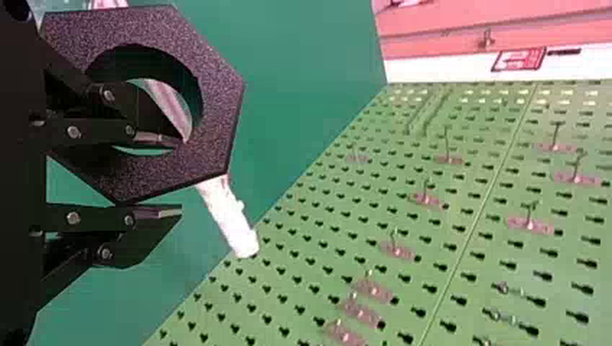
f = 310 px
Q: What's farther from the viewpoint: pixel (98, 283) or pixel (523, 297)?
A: pixel (98, 283)
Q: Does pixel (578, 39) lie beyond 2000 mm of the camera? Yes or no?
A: no
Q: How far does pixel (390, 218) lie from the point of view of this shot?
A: 713 mm
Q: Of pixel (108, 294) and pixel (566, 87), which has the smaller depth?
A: pixel (108, 294)
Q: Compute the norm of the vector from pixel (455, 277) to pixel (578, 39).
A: 1377 mm
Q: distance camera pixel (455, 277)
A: 558 mm
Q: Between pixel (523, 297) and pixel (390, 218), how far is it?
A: 286 mm
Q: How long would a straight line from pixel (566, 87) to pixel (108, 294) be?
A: 1253 mm
